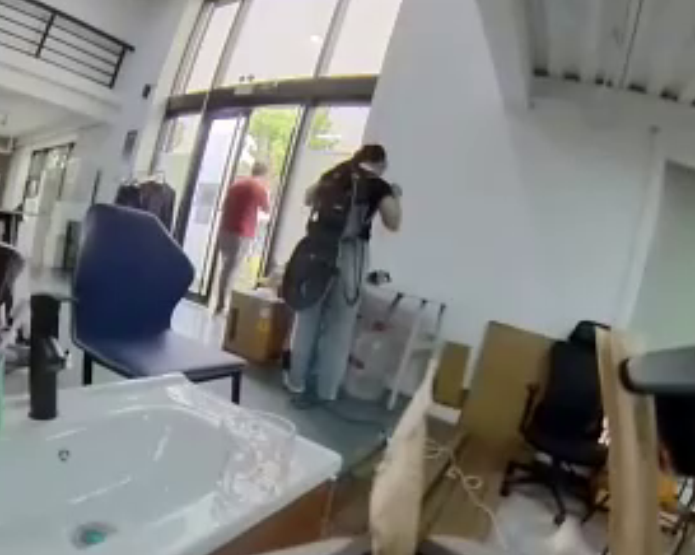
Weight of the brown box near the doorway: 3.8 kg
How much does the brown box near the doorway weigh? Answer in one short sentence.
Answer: The brown box near the doorway weighs 3.8 kg.
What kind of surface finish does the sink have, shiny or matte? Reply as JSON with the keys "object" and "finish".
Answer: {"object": "sink", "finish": "shiny"}
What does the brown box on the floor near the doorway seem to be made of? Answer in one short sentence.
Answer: The brown box seems to be made of cardboard.
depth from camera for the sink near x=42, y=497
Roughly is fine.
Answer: 0.4 m
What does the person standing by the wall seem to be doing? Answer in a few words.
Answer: Standing with hands raised, carrying bags
